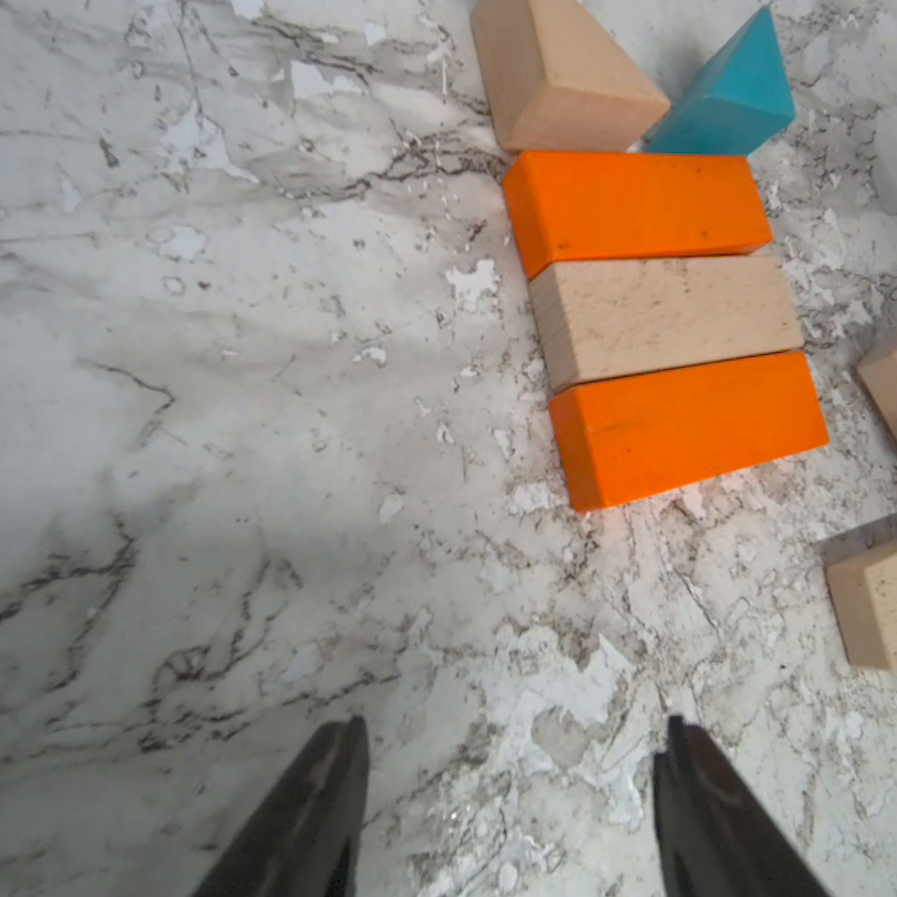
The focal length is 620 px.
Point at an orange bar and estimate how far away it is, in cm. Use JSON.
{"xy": [654, 432], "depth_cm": 16.0}
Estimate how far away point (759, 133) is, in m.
0.201
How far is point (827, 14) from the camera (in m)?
0.283
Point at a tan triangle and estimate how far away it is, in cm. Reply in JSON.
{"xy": [567, 92], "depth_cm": 15.6}
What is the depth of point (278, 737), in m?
0.118
